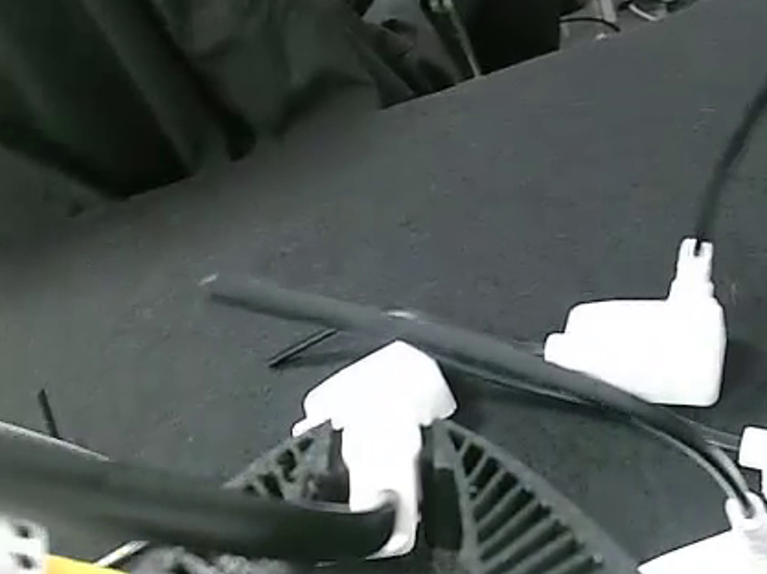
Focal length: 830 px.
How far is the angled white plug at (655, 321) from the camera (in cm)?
26.6
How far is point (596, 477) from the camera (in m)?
0.259
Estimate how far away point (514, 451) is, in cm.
27.6
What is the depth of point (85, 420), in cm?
37.5
